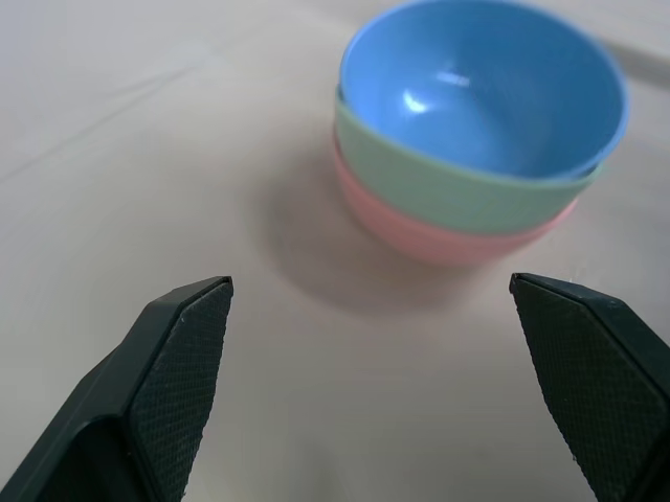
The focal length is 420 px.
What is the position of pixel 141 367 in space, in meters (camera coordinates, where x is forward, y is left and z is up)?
(0.062, 0.029, -0.017)

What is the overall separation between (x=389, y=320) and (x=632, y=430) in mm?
155

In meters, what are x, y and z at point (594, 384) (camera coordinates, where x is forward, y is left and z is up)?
(0.071, -0.045, -0.023)

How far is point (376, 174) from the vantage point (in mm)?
185

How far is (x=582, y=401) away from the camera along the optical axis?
0.241 ft

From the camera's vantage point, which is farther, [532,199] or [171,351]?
[532,199]

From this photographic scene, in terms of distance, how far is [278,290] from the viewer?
226mm

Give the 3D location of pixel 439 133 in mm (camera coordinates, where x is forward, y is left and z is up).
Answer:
(246, -62, 72)

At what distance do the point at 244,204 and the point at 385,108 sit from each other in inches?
4.12

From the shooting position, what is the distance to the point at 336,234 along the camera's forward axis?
0.249m

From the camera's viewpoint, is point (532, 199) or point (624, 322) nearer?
point (624, 322)

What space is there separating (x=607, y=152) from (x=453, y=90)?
10.0 centimetres

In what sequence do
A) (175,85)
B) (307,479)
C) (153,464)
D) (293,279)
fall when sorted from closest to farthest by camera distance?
(153,464) → (307,479) → (293,279) → (175,85)

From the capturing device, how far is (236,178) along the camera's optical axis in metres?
0.277

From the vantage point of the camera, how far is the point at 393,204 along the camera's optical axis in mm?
189

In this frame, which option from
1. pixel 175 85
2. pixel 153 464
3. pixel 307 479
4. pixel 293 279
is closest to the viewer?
pixel 153 464

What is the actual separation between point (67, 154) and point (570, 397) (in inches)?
12.89

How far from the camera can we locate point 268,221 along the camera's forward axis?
10.04 inches

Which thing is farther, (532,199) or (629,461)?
(532,199)

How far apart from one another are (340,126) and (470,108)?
0.334 ft

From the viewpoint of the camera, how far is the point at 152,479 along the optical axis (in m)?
0.061

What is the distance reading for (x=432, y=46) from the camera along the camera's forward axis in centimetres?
23.4

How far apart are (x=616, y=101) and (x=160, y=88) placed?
0.318 m
